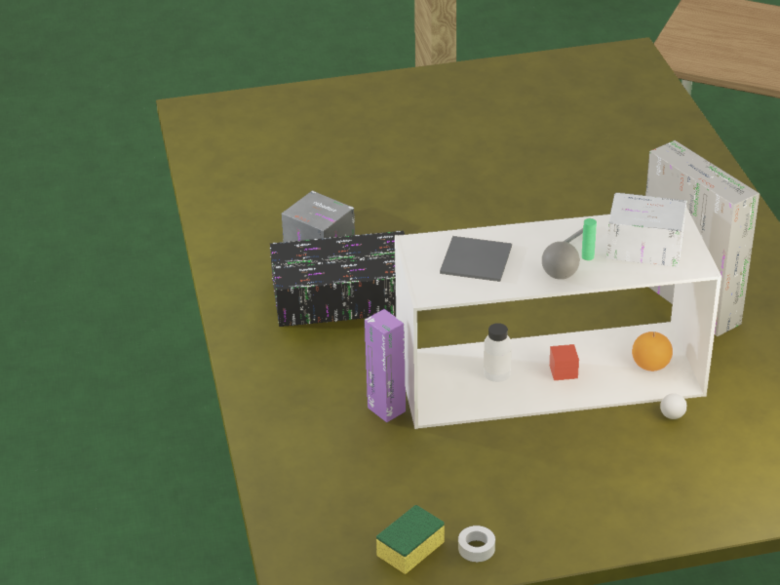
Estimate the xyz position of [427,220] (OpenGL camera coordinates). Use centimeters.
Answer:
(6.8, 12.9, -304.2)

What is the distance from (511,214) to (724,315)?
48.0cm

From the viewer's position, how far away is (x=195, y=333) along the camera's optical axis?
411.2cm

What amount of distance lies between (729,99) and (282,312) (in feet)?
8.24

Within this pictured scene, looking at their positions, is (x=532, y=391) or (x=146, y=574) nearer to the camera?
(x=532, y=391)

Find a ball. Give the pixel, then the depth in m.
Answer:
[673,406], 2.582 m

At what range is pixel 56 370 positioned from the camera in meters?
4.01

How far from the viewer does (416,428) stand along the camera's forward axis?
2601 millimetres

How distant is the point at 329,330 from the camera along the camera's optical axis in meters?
2.80

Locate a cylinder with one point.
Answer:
(589, 239)

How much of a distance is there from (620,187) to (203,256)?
0.78 metres

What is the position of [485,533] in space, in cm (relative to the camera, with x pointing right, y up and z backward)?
(13.5, -34.2, -239.5)

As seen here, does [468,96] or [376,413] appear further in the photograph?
[468,96]

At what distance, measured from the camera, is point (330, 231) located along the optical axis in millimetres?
2921

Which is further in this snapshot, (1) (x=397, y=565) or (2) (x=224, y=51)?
(2) (x=224, y=51)

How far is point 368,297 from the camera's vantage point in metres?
2.79

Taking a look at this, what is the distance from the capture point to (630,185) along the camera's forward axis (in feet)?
10.23

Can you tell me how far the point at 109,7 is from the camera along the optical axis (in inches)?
214.87

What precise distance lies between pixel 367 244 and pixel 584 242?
0.47m
